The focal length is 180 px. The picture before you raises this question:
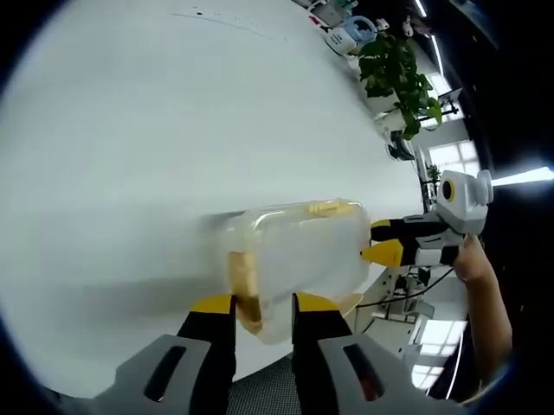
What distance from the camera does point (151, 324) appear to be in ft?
0.385

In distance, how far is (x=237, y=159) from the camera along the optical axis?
0.196m

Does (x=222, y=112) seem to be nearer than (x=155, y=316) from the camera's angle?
No

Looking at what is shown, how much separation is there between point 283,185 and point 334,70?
45.4cm

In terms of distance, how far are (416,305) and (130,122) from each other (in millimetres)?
3289

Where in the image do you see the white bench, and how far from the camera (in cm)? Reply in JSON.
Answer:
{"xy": [173, 130], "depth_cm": 15.3}

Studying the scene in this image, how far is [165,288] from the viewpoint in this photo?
13.5 centimetres

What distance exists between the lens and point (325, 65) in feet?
1.249

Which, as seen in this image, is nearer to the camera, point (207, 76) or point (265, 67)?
point (207, 76)

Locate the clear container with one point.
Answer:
(293, 251)

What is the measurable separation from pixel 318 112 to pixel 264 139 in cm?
15.8

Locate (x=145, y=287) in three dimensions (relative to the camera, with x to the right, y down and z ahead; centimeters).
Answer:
(-11.3, 7.0, 12.3)

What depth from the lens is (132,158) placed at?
12.7cm

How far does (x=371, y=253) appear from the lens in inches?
7.10

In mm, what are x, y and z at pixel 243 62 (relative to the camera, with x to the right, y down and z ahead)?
(-45, -226, 214)

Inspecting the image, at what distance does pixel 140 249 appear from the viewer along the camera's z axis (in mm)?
126

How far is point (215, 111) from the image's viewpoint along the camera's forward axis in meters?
0.183

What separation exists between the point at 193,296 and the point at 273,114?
0.246m

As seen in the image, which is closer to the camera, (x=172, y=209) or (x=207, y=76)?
(x=172, y=209)
